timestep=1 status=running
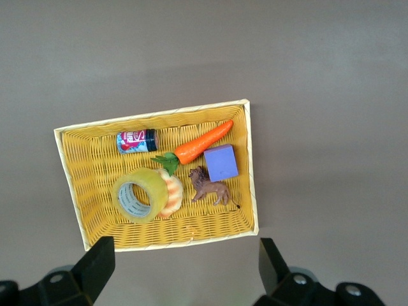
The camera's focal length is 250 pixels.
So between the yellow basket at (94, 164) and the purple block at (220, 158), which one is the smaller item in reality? purple block
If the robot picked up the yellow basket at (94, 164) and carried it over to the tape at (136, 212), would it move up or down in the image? down
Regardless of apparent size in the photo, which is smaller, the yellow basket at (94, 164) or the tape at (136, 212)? tape
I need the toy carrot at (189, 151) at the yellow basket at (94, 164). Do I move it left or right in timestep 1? left
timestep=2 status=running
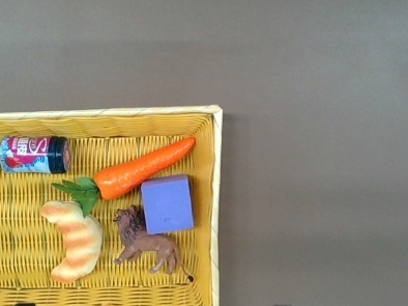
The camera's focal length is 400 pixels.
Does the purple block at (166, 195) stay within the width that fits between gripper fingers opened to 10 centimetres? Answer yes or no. yes
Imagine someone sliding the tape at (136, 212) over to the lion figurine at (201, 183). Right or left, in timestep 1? right
